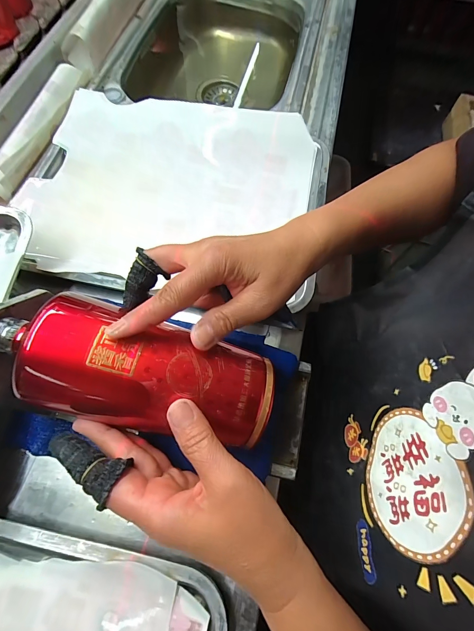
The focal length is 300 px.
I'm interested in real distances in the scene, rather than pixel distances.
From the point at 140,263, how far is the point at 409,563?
26.3cm

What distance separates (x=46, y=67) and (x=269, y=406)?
65.8 cm

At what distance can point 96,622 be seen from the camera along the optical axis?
0.755ft

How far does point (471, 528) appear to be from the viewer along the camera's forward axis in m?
0.15

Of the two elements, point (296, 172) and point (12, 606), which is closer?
point (12, 606)

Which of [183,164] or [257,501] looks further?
[183,164]

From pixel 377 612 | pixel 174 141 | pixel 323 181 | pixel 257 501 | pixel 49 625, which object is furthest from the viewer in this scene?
pixel 174 141

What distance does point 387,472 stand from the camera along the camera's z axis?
0.710 ft

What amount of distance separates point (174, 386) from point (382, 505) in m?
0.17

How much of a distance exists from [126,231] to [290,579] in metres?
0.39

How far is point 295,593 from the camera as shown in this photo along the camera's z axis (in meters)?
0.16

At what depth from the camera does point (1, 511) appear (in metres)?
0.27

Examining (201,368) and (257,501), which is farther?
(201,368)

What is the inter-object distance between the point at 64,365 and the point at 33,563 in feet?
0.62

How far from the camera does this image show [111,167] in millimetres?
433

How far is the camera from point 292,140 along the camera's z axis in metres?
0.43

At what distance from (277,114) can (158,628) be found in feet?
1.92

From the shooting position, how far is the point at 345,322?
0.34 m

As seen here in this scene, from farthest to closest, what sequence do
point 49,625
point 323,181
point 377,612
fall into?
1. point 323,181
2. point 49,625
3. point 377,612

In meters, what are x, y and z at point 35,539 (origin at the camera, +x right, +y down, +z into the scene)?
(-0.166, 0.185, 0.241)

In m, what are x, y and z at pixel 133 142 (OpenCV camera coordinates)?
(-0.155, -0.257, 0.454)

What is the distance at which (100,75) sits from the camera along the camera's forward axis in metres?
0.54

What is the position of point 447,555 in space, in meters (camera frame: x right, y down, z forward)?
(0.112, 0.128, 0.160)
